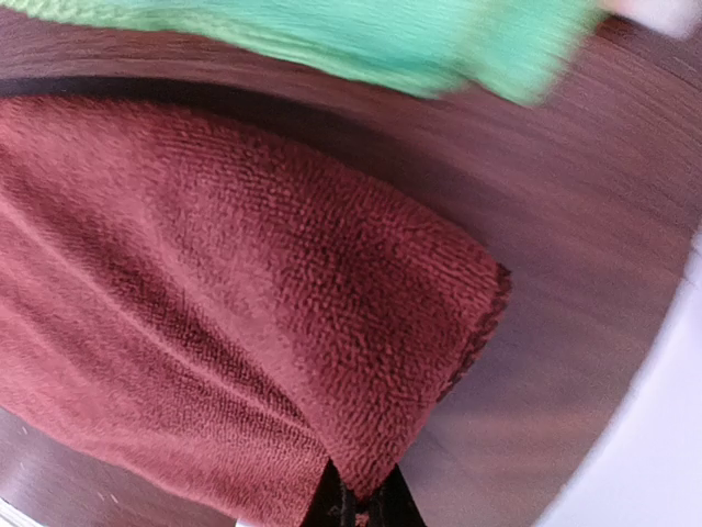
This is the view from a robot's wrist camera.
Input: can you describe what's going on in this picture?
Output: a dark red cloth with a fuzzy texture is bunched up at the tips of a black gripper, over a brown wood-look surface. a mint green cloth lies along the top, and there's a blurry pale area off to the right.
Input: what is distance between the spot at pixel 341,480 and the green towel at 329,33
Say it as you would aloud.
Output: ninety millimetres
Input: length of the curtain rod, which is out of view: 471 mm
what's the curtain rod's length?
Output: the curtain rod is 471 mm long.
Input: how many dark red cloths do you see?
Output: there's just one.
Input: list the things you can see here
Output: red cloth, green cloth, brown surface, black gripper tips
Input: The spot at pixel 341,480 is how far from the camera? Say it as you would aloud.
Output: seventy-one millimetres
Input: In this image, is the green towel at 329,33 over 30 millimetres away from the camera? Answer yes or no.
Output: yes
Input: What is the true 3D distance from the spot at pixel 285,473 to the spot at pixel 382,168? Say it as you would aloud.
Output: ninety-three millimetres
